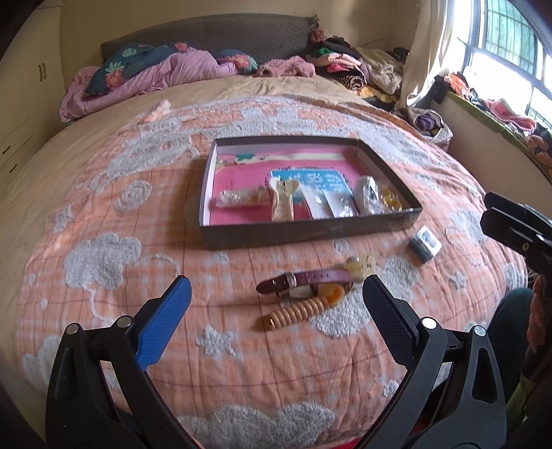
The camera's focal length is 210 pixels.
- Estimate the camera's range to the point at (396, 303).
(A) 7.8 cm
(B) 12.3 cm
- A
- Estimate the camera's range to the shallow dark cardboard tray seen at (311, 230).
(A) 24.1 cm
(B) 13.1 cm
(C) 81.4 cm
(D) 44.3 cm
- A
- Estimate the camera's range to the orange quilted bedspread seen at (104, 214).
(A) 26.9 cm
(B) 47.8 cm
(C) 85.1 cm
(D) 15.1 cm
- A
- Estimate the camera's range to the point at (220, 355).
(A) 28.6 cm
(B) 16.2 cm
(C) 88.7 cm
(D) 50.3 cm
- B
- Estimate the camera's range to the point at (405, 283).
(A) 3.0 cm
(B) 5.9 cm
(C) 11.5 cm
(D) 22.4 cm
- D
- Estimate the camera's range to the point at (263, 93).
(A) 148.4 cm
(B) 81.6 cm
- B
